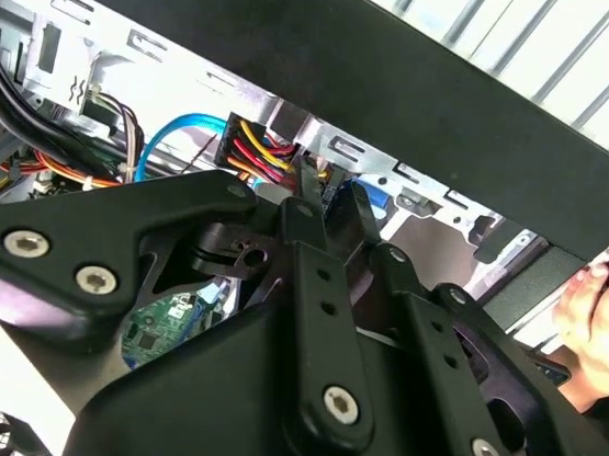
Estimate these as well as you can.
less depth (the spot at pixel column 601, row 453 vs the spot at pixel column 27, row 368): The spot at pixel column 27, row 368
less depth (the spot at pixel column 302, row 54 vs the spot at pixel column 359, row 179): The spot at pixel column 302, row 54
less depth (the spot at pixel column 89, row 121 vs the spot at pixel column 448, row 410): The spot at pixel column 448, row 410
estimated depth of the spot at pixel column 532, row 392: 0.10 metres
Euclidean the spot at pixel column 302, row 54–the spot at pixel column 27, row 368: 0.10 metres
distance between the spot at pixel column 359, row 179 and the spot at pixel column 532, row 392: 0.09 metres
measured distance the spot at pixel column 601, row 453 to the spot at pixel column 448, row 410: 0.04 metres
